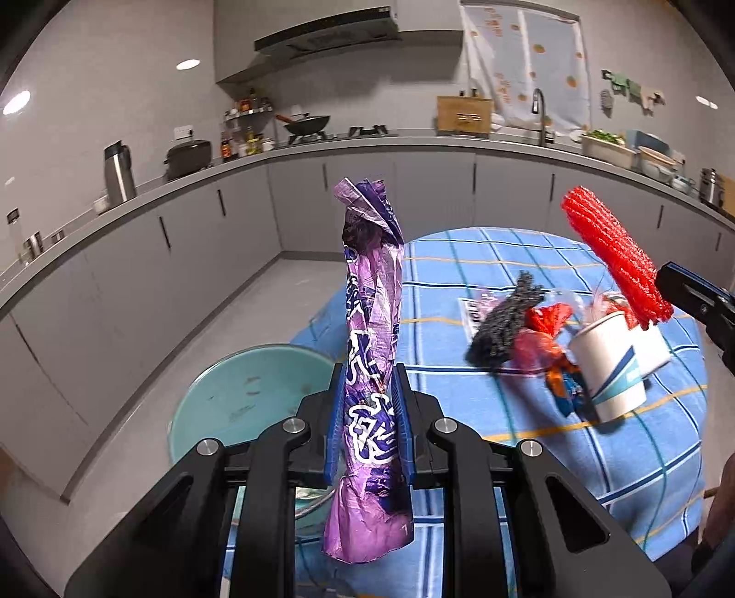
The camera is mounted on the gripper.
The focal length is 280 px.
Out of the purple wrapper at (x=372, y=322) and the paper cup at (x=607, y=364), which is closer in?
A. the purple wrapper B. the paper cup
A
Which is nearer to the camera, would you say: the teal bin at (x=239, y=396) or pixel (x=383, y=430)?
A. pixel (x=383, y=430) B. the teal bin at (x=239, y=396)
A
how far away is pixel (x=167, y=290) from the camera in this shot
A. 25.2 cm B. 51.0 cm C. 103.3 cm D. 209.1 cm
C
